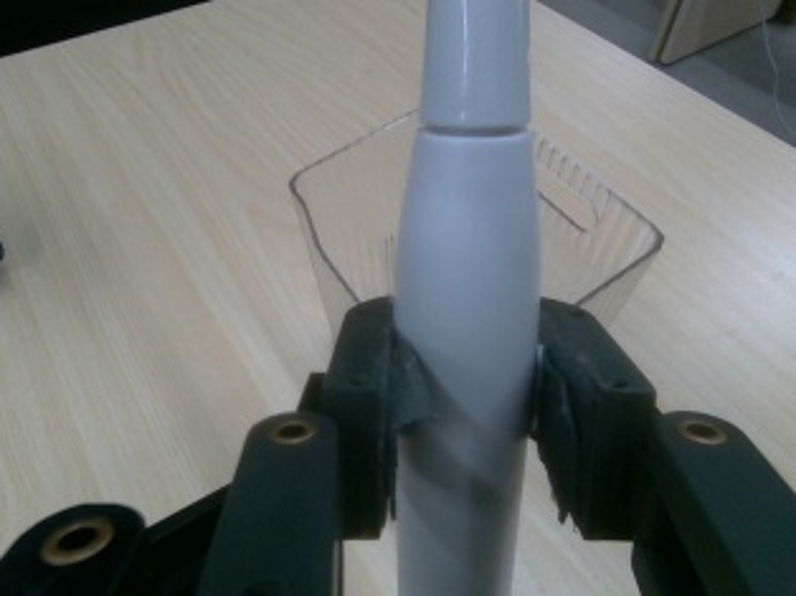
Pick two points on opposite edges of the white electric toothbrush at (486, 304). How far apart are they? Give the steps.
Actual span ~ 2.3 cm
Endpoints: (396, 304), (538, 304)
Span in pixels = 538 - 396 = 142 px
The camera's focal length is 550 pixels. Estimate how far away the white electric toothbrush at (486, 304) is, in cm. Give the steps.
Depth = focal length * actual span / span in pixels = 550 * 2.3 / 142 = 8.9 cm
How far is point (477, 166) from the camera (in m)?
0.080
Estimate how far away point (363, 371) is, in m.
0.077
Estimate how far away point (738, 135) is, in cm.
41.1
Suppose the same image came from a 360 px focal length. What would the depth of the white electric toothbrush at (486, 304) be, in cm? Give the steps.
Depth = focal length * actual span / span in pixels = 360 * 2.3 / 142 = 5.8 cm
